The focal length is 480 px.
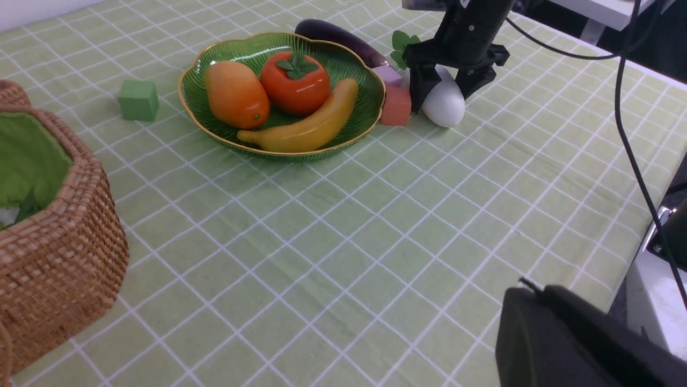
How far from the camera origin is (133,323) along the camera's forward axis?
16.34 inches

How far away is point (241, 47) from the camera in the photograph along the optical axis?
2.079ft

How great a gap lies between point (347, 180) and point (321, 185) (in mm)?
33

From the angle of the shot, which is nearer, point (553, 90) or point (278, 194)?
point (278, 194)

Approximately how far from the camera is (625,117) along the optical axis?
2.359ft

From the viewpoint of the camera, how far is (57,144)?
0.379 meters

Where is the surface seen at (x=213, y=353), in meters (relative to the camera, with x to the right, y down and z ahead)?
(-0.112, 0.128, 0.406)

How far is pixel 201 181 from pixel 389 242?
0.221 metres

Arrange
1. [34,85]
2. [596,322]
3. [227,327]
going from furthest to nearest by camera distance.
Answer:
[34,85] > [227,327] > [596,322]

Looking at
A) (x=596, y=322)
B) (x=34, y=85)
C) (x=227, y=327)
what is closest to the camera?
(x=596, y=322)

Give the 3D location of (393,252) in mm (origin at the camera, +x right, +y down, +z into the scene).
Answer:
(48, 56, 508)

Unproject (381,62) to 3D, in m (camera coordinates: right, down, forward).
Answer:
(0.045, -0.183, 0.646)

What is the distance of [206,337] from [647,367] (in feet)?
1.259

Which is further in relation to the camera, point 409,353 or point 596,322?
point 409,353

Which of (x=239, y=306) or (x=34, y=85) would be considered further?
(x=34, y=85)

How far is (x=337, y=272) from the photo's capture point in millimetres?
481

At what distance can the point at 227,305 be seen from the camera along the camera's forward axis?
43.9 centimetres

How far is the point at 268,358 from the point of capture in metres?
0.409

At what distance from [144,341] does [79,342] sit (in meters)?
0.050

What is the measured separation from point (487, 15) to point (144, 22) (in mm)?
549

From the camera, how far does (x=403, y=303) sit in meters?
0.465

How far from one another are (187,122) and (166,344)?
303mm

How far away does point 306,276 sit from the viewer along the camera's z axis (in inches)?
18.63
